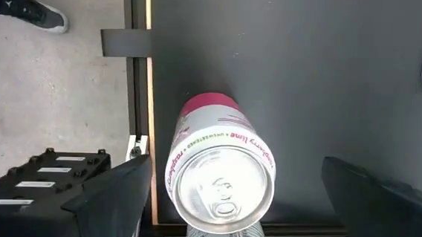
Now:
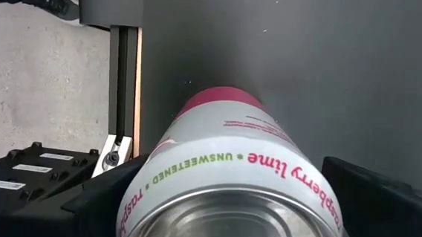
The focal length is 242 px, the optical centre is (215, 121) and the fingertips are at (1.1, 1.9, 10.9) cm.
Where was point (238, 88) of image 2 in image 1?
[221, 92]
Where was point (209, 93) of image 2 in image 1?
[201, 98]
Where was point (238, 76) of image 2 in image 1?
[221, 83]
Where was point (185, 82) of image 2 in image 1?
[184, 93]
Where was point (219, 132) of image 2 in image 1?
[215, 124]
